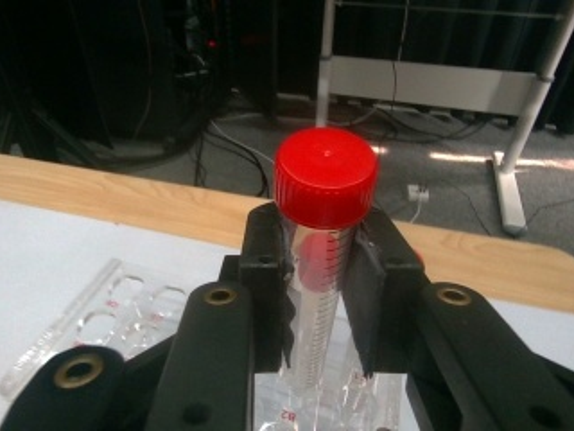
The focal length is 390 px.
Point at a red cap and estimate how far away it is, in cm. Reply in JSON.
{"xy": [325, 175], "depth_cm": 6.4}
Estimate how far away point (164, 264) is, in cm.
30.9
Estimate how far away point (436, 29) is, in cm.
163.4
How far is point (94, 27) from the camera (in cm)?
124.7
